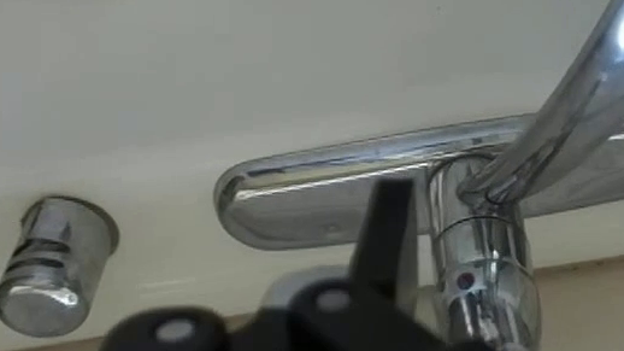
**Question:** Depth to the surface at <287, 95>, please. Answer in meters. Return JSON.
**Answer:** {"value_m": 0.45}

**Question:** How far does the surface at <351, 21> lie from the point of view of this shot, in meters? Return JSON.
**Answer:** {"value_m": 0.49}

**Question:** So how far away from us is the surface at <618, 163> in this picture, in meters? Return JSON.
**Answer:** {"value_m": 0.42}

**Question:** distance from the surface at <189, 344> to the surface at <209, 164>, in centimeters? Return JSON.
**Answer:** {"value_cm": 34}

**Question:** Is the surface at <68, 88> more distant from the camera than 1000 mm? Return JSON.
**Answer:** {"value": false}

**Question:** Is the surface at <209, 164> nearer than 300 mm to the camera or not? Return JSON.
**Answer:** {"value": false}

